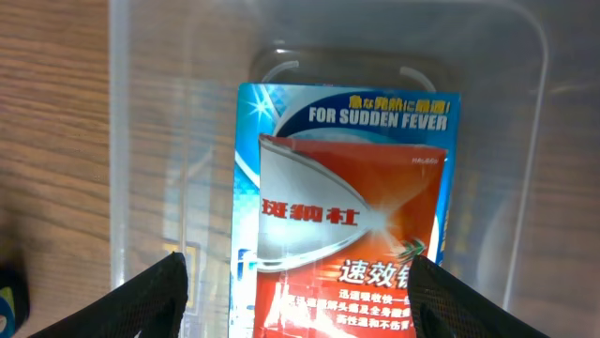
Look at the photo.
Q: Estimate how far the container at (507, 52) sits to the left or right of the gripper tips. [mm]
A: 110 mm right
Q: In the picture from the camera on the wrist, what's the up/down difference between the container and the gripper's direction line, in mm?
A: 61 mm up
Q: how far do the fingers have to go forward to get to the container
[mm]
A: 99 mm
